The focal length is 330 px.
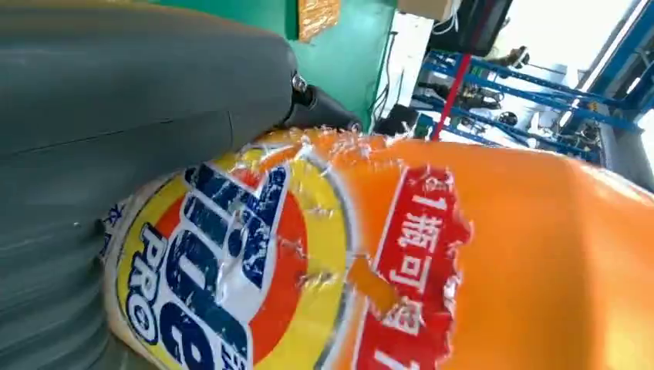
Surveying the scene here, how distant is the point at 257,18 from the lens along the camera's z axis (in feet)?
1.275
